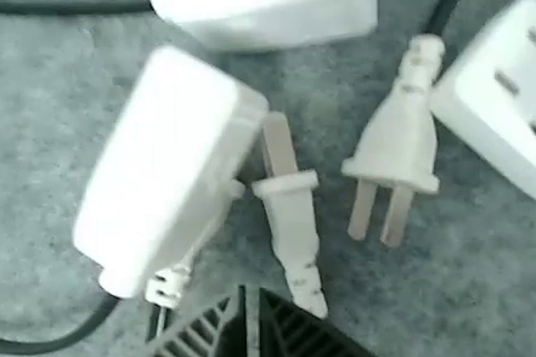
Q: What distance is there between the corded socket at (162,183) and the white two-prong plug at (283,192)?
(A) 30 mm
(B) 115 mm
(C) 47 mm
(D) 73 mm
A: (A) 30 mm
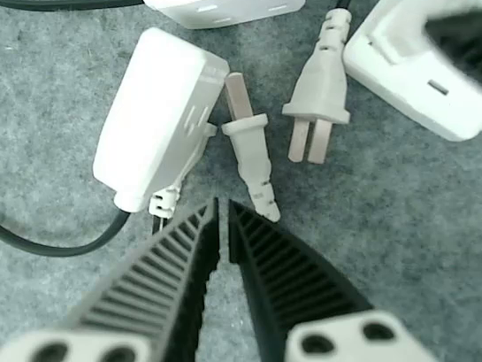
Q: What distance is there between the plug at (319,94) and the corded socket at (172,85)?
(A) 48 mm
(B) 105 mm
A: (A) 48 mm
